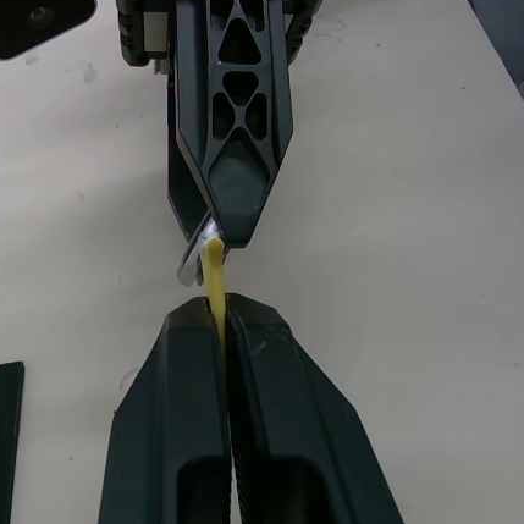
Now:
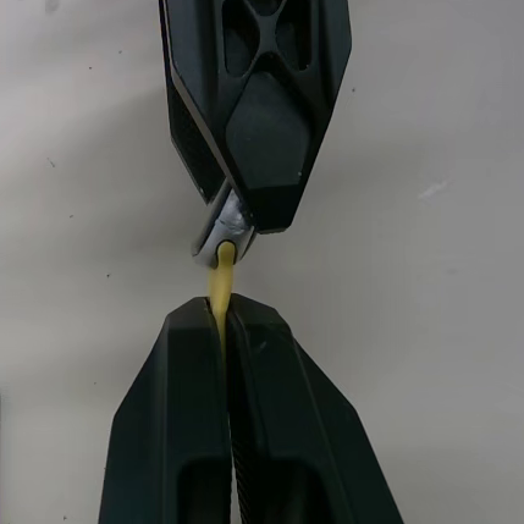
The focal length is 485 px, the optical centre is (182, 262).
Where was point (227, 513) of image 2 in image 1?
on the gripper
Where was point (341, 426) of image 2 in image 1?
on the gripper
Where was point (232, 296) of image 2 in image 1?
on the gripper
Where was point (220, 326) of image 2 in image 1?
on the gripper
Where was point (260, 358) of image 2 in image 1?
on the gripper
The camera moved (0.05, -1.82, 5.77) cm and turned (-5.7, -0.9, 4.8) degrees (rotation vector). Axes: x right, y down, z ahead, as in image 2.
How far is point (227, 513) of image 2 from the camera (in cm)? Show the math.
Same point in image 1: it moves with the camera, so can't triangulate
Depth by eye ≈ 6.2 cm
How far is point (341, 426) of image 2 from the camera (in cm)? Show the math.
Same point in image 1: it moves with the camera, so can't triangulate
Depth by eye ≈ 6.5 cm
